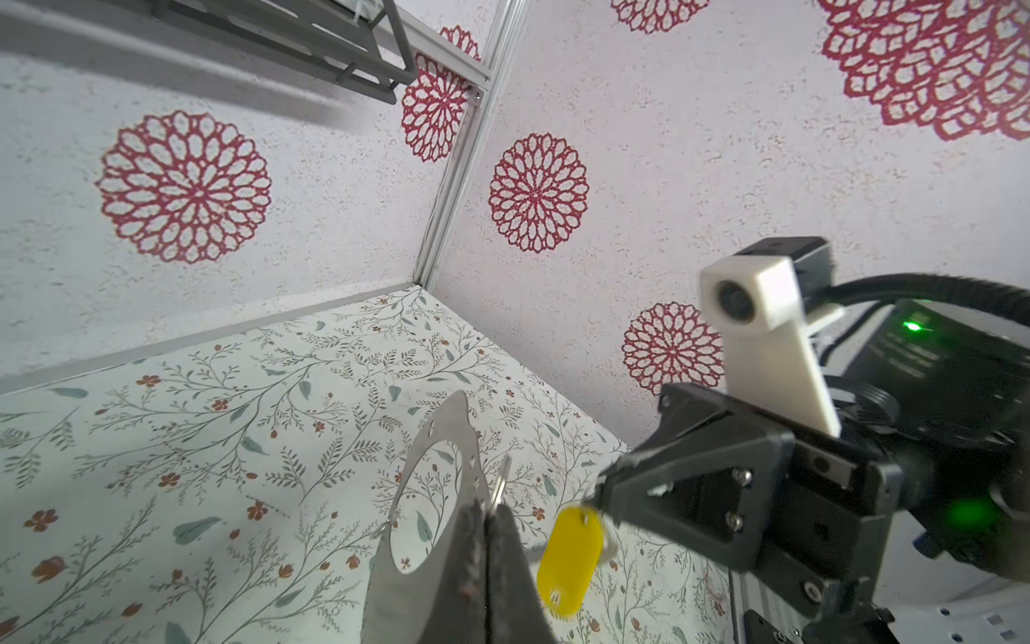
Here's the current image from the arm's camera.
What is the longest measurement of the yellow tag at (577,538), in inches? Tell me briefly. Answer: Measured along its longest side, the yellow tag at (577,538) is about 2.1 inches.
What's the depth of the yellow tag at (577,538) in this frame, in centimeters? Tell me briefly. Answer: The distance between the lens and the yellow tag at (577,538) is 16.5 centimeters.
